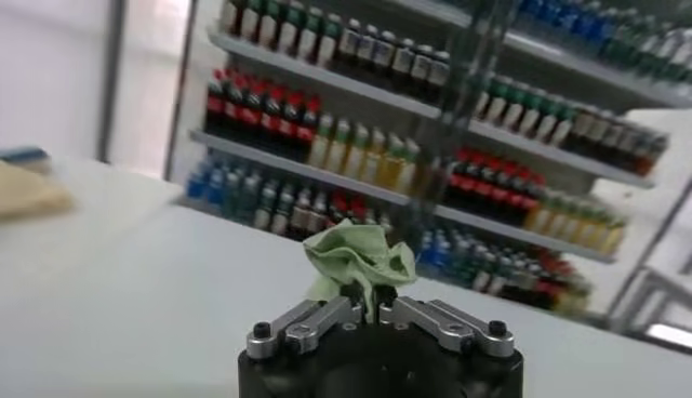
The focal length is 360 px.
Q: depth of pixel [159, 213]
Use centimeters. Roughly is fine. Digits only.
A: 57
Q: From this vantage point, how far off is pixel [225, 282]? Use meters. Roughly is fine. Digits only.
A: 0.47
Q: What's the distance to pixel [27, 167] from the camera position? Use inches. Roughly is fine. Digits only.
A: 21
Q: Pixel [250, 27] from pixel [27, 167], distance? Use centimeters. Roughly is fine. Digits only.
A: 95
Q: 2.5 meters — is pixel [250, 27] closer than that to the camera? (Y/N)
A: Y
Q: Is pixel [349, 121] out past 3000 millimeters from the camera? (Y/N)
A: N
